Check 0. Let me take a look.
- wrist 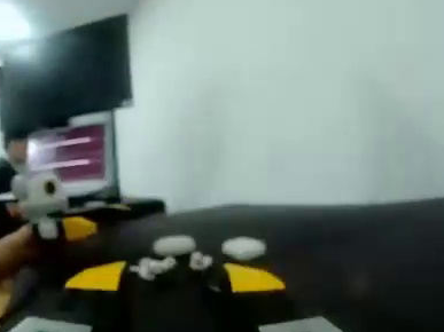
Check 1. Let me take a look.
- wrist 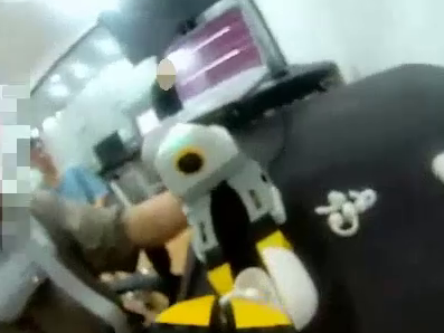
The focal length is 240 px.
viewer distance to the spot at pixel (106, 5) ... 28.5 inches
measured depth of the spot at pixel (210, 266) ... 7.1 inches
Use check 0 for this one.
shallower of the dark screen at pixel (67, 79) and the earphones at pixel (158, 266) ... the earphones
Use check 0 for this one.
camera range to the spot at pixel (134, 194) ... 78.7 inches
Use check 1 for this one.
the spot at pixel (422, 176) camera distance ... 6.9 inches
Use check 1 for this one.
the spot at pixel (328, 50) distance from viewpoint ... 43.7 inches
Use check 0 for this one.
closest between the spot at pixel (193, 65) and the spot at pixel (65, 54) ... the spot at pixel (65, 54)
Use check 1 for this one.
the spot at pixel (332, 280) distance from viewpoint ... 5.7 inches
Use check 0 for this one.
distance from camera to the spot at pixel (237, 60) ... 34.7 inches
